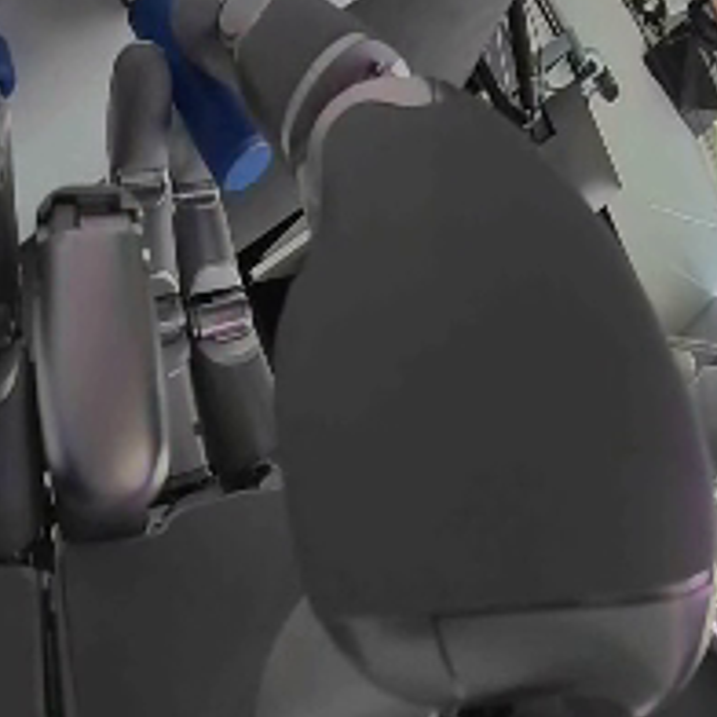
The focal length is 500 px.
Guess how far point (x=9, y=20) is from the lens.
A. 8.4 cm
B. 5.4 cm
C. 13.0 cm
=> A
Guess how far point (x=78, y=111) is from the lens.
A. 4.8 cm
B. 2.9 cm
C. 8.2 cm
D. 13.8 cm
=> D
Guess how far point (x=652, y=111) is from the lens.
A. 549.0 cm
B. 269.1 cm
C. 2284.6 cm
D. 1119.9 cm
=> B
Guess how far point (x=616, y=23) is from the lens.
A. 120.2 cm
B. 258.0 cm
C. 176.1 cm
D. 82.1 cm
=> B
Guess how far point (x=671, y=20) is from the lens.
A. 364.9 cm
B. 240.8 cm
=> B
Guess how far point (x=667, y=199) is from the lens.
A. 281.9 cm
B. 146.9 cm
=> A
